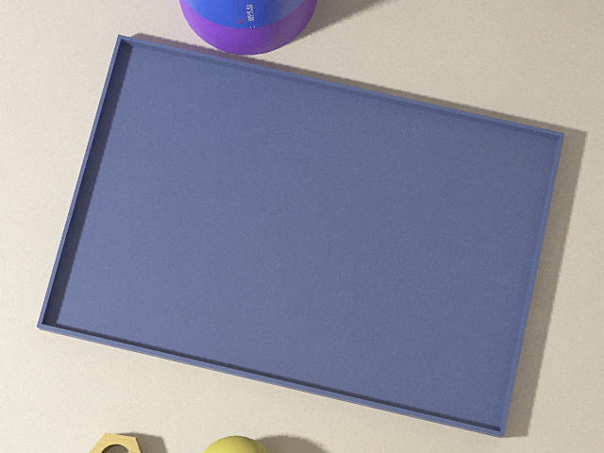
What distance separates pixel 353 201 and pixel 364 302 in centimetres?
5.3

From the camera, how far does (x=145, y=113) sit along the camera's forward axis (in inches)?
27.97

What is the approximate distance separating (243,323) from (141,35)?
0.167 meters

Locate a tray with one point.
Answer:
[306,235]

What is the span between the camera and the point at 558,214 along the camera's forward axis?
700 mm

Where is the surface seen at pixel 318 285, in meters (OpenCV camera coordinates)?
(0.008, 0.030, 0.690)

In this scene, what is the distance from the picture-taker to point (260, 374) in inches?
26.78

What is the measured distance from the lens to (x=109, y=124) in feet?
2.327

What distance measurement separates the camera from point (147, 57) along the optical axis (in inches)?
28.24

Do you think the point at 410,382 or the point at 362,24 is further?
the point at 362,24

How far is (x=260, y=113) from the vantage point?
710 millimetres

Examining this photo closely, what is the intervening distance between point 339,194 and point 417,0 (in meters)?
0.117

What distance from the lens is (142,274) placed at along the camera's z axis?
692mm

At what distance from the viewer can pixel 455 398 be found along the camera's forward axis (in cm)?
67.7

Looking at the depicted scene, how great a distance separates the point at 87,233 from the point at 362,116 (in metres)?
0.157

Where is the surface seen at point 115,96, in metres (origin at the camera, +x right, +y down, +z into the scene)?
(-0.099, -0.069, 0.713)
